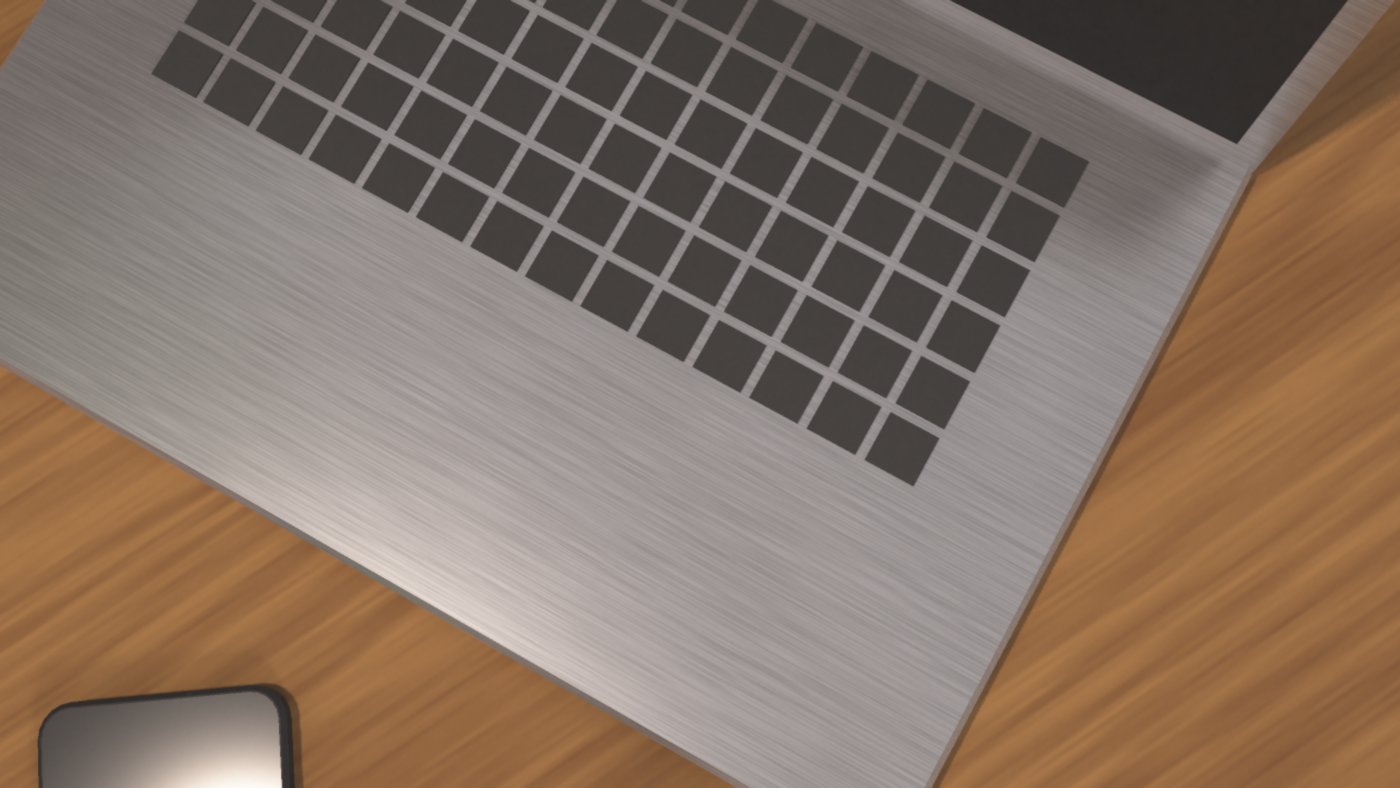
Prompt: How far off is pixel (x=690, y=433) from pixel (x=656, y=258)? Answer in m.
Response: approximately 0.053 m

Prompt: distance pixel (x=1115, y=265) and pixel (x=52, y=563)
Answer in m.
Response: approximately 0.327 m

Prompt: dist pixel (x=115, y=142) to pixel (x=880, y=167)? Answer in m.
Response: approximately 0.232 m

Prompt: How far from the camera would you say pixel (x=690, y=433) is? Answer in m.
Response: approximately 0.498 m

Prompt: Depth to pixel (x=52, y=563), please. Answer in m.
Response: approximately 0.510 m

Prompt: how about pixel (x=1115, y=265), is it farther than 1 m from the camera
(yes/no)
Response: no

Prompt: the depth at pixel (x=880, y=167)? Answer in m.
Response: approximately 0.510 m

